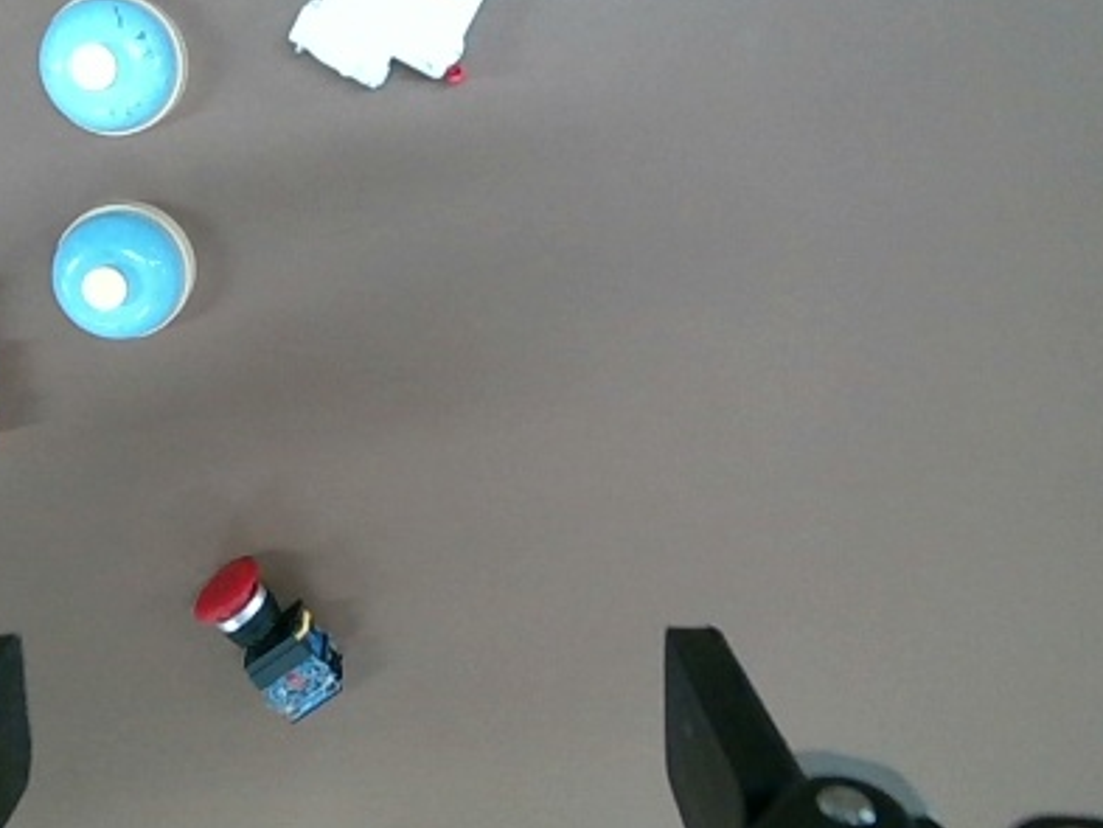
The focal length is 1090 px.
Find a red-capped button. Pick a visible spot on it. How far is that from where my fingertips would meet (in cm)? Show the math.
Where the fingertips would meet: pixel (344, 649), depth ≈ 16.4 cm
Red-capped button: pixel (231, 588), depth ≈ 52.6 cm
Forward = object depth - fingertip depth = 52.6 - 16.4 = 36.2 cm
Right of the fingertips ≈ -7.8 cm
Down from the fingertips ≈ 10.2 cm
Straight-line distance = √(forward² + right² + down²) = √(36.2² + (-7.8)² + 10.2²) = 38.4 cm
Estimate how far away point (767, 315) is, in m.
0.524
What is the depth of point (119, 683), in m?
0.563
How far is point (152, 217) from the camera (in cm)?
49.8
